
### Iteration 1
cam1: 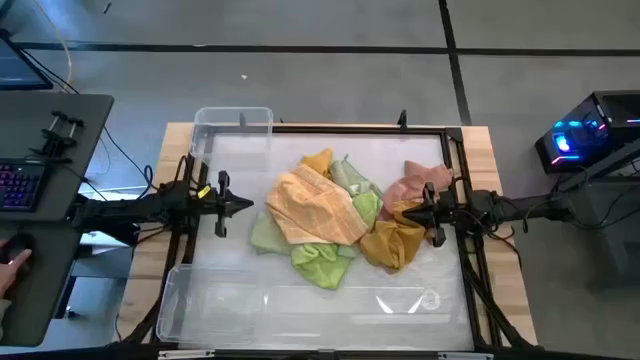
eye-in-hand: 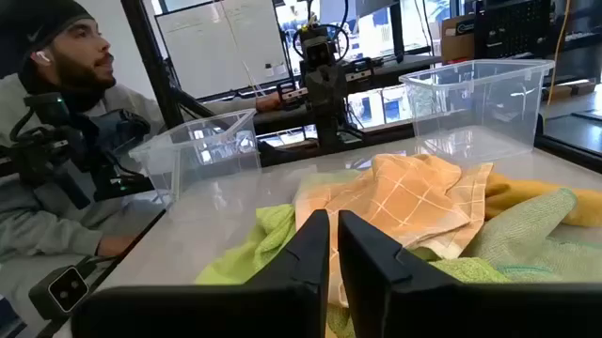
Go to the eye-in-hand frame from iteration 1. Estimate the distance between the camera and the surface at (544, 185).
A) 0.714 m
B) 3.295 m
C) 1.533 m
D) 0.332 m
D)
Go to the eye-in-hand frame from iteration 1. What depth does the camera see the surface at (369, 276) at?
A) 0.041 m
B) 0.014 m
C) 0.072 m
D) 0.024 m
C)

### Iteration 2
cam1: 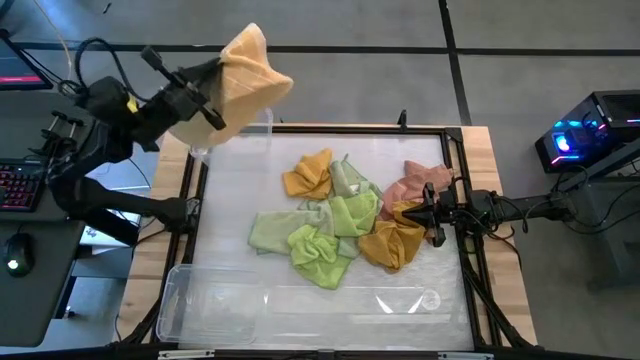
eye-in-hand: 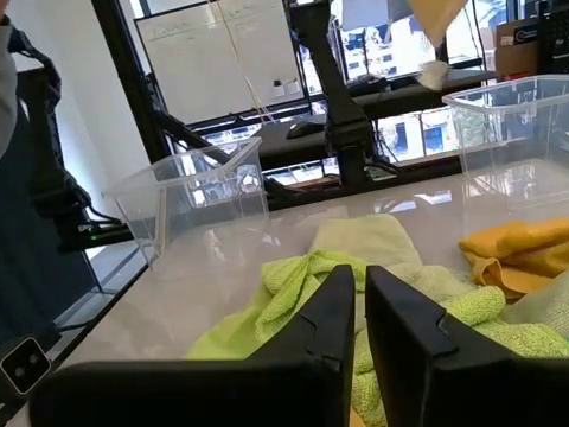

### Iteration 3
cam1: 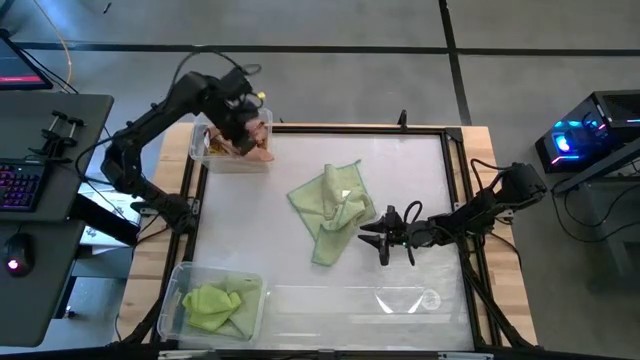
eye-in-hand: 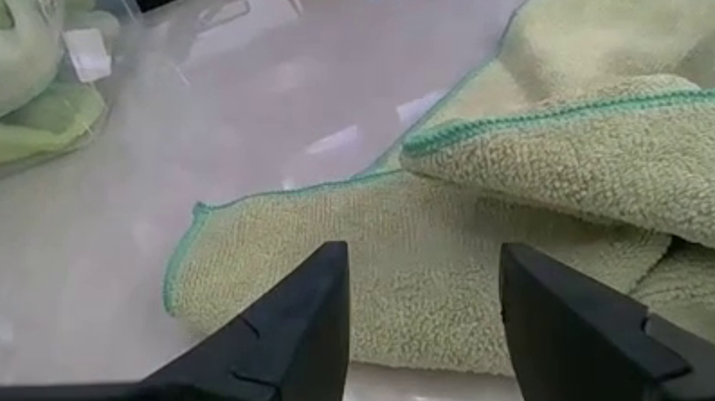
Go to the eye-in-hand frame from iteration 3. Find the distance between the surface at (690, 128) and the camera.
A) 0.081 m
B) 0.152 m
B)
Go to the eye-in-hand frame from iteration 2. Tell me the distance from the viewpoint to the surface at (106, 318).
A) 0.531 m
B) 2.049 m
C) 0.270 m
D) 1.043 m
A)
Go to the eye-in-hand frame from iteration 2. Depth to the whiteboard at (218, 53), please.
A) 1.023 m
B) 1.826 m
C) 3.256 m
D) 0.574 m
C)
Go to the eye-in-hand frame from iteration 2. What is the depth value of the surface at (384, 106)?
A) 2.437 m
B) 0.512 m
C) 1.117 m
C)
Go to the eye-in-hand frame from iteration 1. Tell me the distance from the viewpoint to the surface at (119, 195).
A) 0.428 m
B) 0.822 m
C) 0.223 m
B)
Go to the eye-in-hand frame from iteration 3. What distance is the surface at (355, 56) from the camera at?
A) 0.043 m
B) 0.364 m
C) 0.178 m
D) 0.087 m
B)
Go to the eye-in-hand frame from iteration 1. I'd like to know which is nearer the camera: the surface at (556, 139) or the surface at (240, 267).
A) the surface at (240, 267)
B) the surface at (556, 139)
A)
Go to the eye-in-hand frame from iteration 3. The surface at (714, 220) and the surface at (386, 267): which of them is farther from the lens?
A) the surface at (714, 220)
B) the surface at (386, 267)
B)
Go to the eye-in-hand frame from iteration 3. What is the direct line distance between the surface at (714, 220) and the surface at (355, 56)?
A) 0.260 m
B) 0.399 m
A)
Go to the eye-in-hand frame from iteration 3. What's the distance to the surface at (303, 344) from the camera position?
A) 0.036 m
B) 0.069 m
B)
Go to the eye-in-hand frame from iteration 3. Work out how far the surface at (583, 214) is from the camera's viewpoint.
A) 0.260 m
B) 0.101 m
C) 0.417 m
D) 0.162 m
D)
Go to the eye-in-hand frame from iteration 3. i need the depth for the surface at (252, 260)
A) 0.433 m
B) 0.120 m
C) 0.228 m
C)
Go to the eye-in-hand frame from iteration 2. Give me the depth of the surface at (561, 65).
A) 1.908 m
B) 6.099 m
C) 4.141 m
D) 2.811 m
A)
